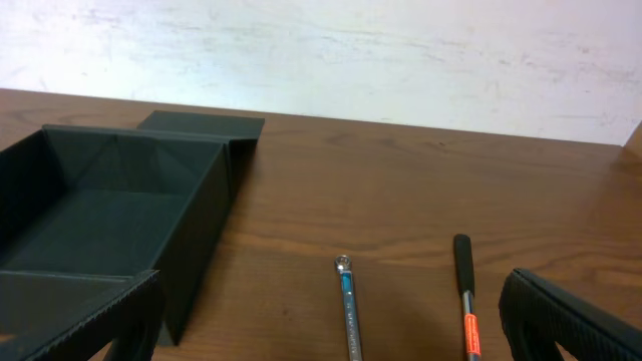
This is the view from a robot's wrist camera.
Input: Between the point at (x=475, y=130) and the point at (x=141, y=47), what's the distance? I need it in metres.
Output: 0.602 metres
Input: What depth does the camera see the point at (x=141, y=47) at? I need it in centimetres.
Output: 54.5 centimetres
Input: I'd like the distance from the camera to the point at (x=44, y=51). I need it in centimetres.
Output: 56.2 centimetres
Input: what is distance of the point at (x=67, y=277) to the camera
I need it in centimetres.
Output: 19.4 centimetres
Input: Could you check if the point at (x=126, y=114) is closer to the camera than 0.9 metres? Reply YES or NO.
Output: YES
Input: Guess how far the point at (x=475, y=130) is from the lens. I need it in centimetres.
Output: 59.0 centimetres
